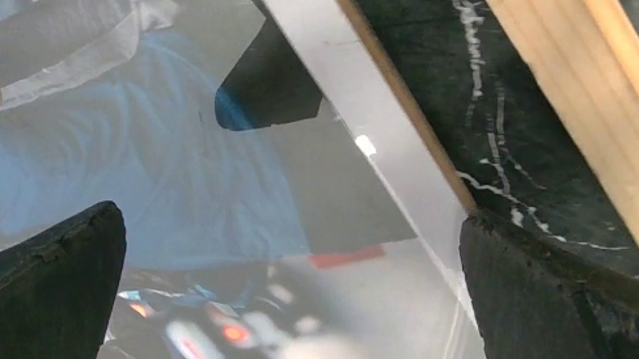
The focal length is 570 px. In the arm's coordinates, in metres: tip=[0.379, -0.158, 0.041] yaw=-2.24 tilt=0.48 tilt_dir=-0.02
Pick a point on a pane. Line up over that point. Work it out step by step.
Pane: at (292, 346)
Spot straight below the gripper: (309, 182)
Gap right in the image ≈ -0.006 m
Gap up in the image ≈ -0.070 m
Image right, in the arm's axes = (cos(yaw), sin(yaw)) = (cos(-2.24), sin(-2.24)) = (-0.620, -0.784)
Image up, in the arm's axes = (-sin(yaw), cos(yaw)) = (0.784, -0.620)
Move = gap right × image right + gap up × image up = -0.006 × (-0.620, -0.784) + (-0.070) × (0.784, -0.620) = (-0.051, 0.048) m
New position = tip + move = (0.379, -0.158) + (-0.051, 0.048) = (0.328, -0.110) m
Distance to move = √((-0.051)² + 0.048²) = 0.070 m
Lined up to begin with (within 0.02 m)? 0.070 ≥ 0.02, so no
